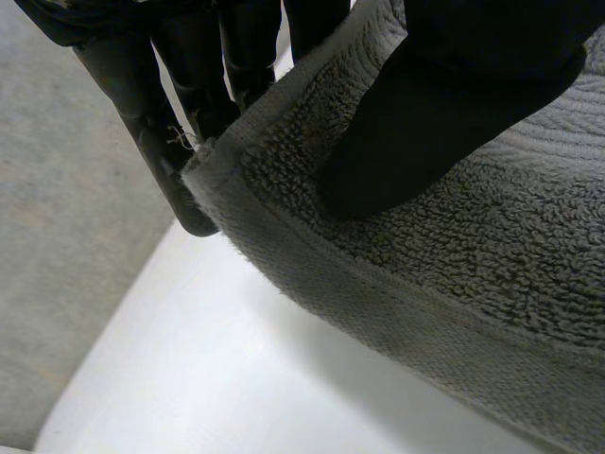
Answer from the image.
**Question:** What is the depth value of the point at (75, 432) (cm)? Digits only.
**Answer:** 40.4

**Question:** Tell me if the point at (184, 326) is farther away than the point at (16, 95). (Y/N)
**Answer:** N.

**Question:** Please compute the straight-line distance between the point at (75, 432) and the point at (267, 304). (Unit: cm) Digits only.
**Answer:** 29.3

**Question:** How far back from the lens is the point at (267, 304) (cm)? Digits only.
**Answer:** 30.2

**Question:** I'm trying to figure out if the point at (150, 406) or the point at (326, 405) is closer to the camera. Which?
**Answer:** point at (326, 405)

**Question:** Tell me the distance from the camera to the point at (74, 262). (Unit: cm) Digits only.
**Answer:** 48.4

